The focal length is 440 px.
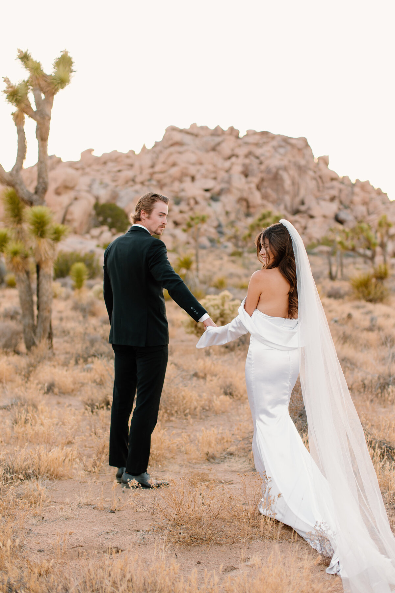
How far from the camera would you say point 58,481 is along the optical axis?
3711 millimetres

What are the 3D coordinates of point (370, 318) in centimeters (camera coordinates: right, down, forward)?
(467, 60, 1175)

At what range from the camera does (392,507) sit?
315 cm

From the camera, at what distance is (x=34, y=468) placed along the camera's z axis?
3.76 m

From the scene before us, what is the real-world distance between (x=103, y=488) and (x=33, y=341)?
5.81 metres

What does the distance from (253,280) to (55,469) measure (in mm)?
2375

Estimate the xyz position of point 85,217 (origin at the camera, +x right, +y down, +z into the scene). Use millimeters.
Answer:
(-12283, -8640, 47688)

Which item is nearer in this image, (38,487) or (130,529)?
(130,529)

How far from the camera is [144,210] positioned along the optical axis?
11.3ft

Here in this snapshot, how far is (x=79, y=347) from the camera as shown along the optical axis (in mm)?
8547

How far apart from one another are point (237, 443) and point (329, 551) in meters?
2.14

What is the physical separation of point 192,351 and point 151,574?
260 inches

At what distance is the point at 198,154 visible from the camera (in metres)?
70.6

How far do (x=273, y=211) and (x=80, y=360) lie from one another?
128ft

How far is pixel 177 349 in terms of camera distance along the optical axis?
8883 mm

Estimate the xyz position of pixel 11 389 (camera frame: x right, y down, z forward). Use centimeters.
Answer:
(-272, 136, 637)

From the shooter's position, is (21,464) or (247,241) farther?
(247,241)

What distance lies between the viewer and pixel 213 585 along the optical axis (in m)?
2.08

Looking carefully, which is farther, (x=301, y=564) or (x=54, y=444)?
(x=54, y=444)

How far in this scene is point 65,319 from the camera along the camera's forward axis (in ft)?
41.3

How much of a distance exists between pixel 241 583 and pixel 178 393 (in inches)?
142

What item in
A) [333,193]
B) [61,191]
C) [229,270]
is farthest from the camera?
[333,193]

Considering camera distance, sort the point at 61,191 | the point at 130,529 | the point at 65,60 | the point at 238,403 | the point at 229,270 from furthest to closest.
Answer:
the point at 61,191 > the point at 229,270 > the point at 65,60 > the point at 238,403 > the point at 130,529
